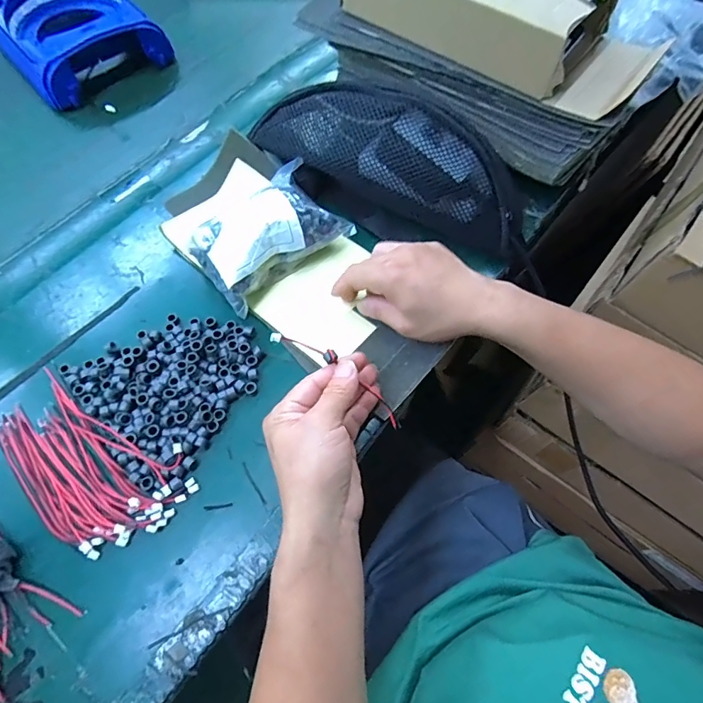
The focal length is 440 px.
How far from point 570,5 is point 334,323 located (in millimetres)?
331

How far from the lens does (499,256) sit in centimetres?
42.3

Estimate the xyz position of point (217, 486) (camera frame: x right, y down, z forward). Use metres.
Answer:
(-0.104, 0.105, 0.343)

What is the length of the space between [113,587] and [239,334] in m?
0.210

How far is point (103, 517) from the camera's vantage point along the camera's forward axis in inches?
12.84

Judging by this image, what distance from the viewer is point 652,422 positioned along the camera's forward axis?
1.055ft

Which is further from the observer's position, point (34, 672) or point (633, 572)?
point (633, 572)

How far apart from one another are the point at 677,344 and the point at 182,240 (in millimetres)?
539

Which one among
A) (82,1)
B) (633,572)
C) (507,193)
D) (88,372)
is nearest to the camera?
(88,372)

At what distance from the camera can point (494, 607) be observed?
0.362 meters

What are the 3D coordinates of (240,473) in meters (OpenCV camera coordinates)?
(-0.087, 0.096, 0.347)

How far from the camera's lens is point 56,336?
15.70 inches

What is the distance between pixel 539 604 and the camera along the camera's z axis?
1.133 ft

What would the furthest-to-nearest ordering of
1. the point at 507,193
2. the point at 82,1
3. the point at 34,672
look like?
1. the point at 82,1
2. the point at 507,193
3. the point at 34,672

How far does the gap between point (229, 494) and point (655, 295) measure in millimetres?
457

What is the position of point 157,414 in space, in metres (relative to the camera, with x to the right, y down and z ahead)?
(-0.156, 0.050, 0.355)

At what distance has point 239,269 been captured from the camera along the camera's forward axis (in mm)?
378

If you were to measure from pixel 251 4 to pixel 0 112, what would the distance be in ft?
1.227

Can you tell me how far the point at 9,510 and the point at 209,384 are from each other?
17.2cm

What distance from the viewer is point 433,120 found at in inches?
15.18

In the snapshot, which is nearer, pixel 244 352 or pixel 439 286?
pixel 439 286

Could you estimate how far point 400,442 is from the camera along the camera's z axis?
589mm

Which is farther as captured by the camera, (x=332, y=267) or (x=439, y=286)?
(x=332, y=267)
